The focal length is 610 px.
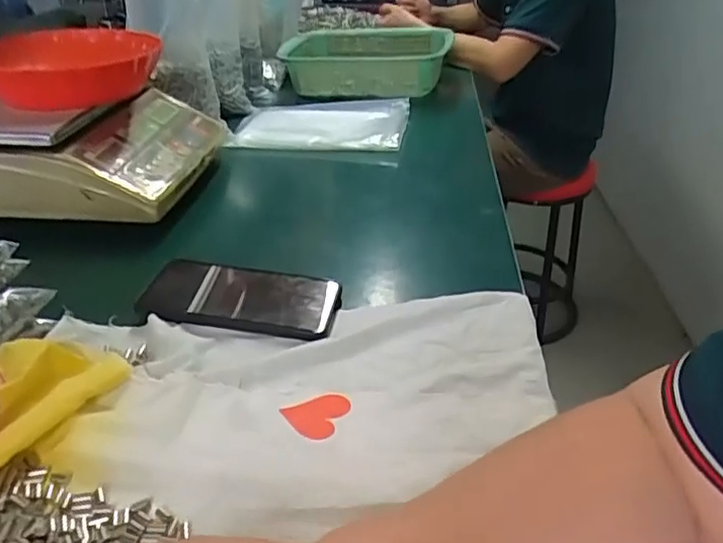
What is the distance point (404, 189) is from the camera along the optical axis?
0.76 metres

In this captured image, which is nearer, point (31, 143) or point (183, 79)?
point (31, 143)

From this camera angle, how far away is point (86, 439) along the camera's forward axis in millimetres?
386

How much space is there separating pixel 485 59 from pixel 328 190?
556 millimetres

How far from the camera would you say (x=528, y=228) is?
5.774 ft

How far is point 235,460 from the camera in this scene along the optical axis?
37.9 centimetres

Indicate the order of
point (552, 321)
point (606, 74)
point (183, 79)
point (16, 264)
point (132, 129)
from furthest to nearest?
point (552, 321)
point (606, 74)
point (183, 79)
point (132, 129)
point (16, 264)

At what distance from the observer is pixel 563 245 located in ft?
5.49

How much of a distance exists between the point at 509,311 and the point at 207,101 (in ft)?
1.93

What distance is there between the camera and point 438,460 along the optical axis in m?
0.38

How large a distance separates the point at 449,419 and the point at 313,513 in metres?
0.11

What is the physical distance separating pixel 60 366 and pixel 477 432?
0.29 metres

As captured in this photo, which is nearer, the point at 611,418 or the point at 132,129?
the point at 611,418

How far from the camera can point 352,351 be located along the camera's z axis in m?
0.47

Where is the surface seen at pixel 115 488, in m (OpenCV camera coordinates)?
(-0.147, 0.130, 0.366)

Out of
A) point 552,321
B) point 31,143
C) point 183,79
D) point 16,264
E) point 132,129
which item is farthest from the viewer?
point 552,321

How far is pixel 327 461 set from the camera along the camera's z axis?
0.38 meters

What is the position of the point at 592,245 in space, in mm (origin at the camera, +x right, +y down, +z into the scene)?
(647, -72, 1704)

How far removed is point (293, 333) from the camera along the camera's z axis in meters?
0.48

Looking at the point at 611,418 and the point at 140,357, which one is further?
the point at 140,357

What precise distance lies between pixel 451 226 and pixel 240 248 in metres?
0.23

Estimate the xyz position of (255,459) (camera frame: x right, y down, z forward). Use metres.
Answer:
(-0.067, 0.118, 0.383)

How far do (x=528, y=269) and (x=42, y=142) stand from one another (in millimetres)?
1529
